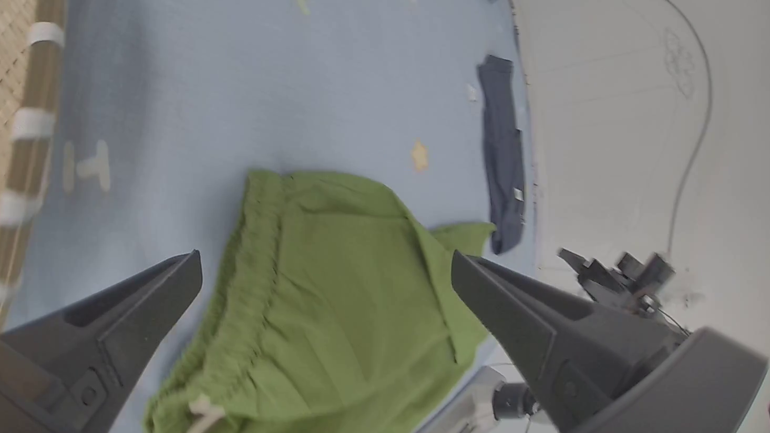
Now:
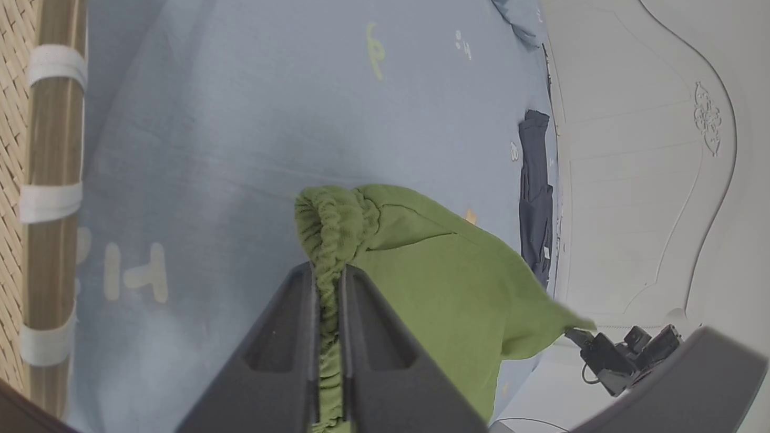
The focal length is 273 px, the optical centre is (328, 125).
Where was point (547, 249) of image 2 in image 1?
[520, 192]
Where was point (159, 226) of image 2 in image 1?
[105, 128]
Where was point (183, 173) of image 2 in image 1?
[124, 86]
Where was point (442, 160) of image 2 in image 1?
[380, 89]
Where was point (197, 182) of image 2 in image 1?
[135, 93]
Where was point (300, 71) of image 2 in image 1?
[225, 6]
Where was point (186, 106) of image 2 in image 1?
[127, 35]
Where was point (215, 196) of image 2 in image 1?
[150, 104]
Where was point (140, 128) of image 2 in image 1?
[91, 53]
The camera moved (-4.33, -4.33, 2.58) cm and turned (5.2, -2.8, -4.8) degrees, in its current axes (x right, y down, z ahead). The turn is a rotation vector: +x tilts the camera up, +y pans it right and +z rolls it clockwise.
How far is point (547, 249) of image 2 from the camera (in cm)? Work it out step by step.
Same point in image 1: (520, 192)
Lens distortion: too large to triangulate
Depth: about 48.8 cm
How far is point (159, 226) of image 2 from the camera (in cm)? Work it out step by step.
Same point in image 1: (105, 128)
Lens distortion: too large to triangulate
Depth: about 10.9 cm
